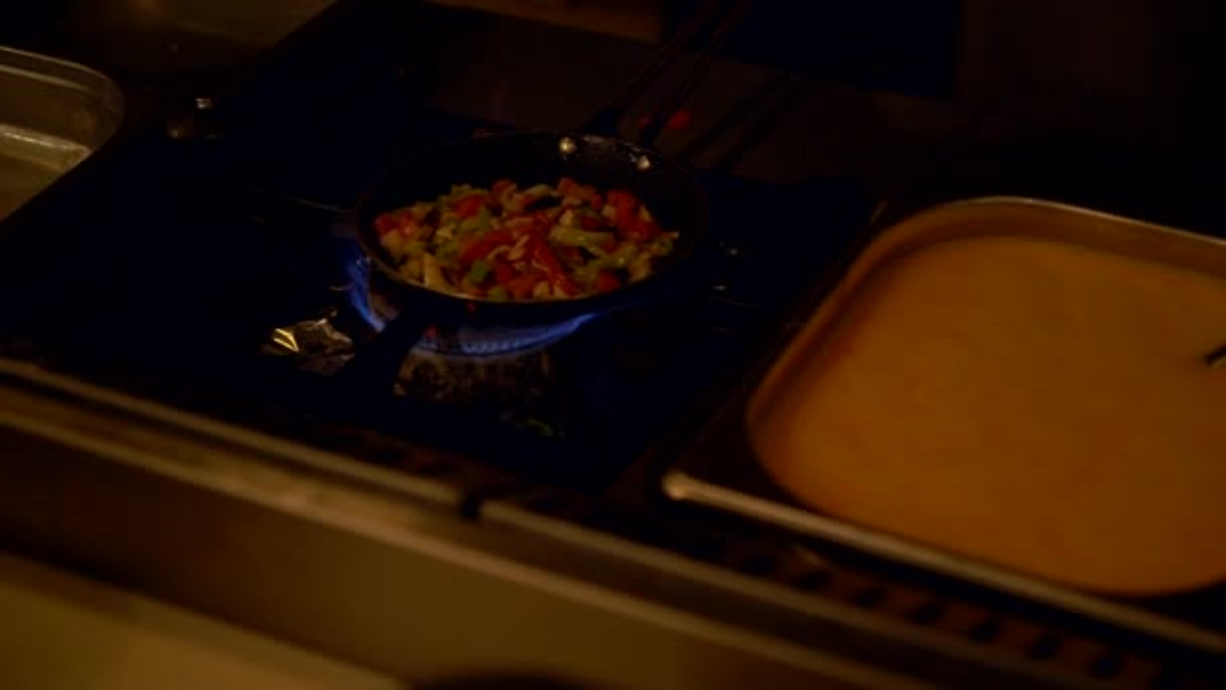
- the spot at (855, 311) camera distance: 1.78 meters.
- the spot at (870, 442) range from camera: 1.65 meters.
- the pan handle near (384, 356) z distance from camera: 1.63 meters.
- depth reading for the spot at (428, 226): 1.81 meters.
